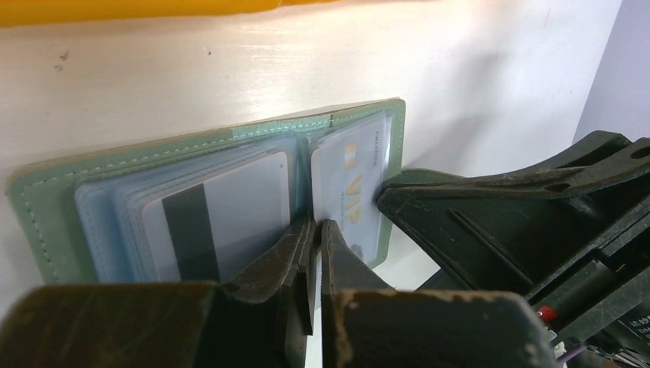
Measure the surface at (608, 24) to the surface at (381, 66), straight line. Measure in millimeters. Use a full sentence.
In the real scene, the surface at (608, 24) and the surface at (381, 66) are separated by 489 millimeters, point to point.
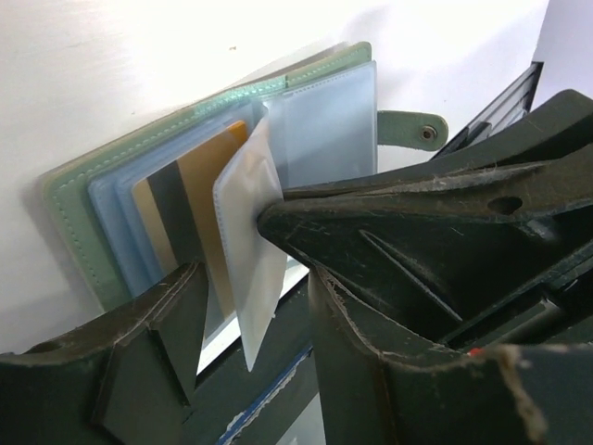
Measure the surface at (316, 418) to the surface at (339, 86), straight line. Measure in millimeters. Use a full sentence.
In the real scene, the surface at (316, 418) and the surface at (339, 86) are separated by 296 millimeters, point to point.
